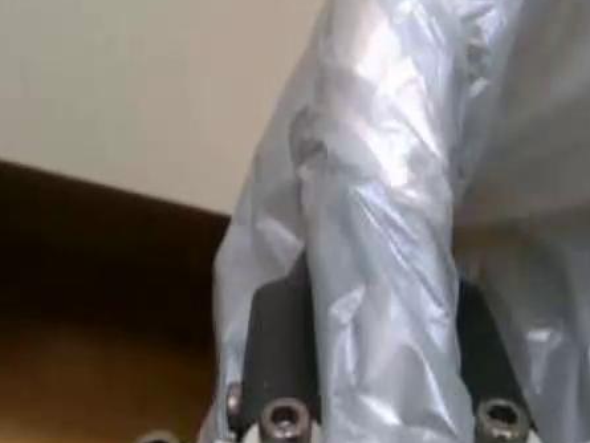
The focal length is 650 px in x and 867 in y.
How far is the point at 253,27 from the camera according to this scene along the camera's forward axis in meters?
0.300

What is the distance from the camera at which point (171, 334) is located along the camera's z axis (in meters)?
0.589

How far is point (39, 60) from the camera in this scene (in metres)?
0.298

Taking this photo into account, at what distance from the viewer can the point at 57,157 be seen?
314mm

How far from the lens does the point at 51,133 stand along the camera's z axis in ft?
1.018

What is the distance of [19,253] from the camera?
618 mm

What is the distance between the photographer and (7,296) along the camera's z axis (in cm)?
57.1

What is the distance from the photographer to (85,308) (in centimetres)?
58.6

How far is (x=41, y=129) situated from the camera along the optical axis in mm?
309
